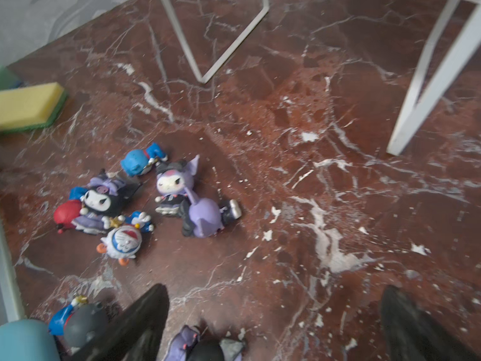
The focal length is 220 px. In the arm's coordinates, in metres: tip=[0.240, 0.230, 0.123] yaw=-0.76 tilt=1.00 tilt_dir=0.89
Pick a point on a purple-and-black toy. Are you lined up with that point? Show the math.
Purple-and-black toy: at (201, 346)
Spot straight below the gripper: (284, 299)
Offset right in the picture ≈ -0.063 m
Offset up in the picture ≈ -0.030 m
Picture right, in the arm's axes = (cos(yaw), sin(yaw)) = (cos(-0.76), sin(-0.76)) = (0.725, -0.689)
Picture up, in the arm's axes = (-sin(yaw), cos(yaw)) = (0.689, 0.725)
Move = offset right * picture right + offset up * picture up = -0.063 * (0.725, -0.689) + (-0.030) * (0.689, 0.725) = (-0.066, 0.022) m
Goal = tip + move = (0.240, 0.230) + (-0.066, 0.022) = (0.174, 0.252) m
Distance to move = sqrt((-0.066)^2 + 0.022^2) = 0.070 m
Lined up (within 0.02 m)? 0.070 >= 0.02, so no
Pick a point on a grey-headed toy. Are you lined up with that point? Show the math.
Grey-headed toy: at (84, 322)
Spot straight below the gripper: (284, 299)
Offset right in the picture ≈ -0.168 m
Offset up in the picture ≈ -0.015 m
Picture right, in the arm's axes = (cos(yaw), sin(yaw)) = (cos(-0.76), sin(-0.76)) = (0.725, -0.689)
Picture up, in the arm's axes = (-sin(yaw), cos(yaw)) = (0.689, 0.725)
Move = offset right * picture right + offset up * picture up = -0.168 * (0.725, -0.689) + (-0.015) * (0.689, 0.725) = (-0.132, 0.105) m
Goal = tip + move = (0.240, 0.230) + (-0.132, 0.105) = (0.108, 0.335) m
Distance to move = sqrt((-0.132)^2 + 0.105^2) = 0.169 m
Lined up (within 0.02 m)? 0.169 >= 0.02, so no
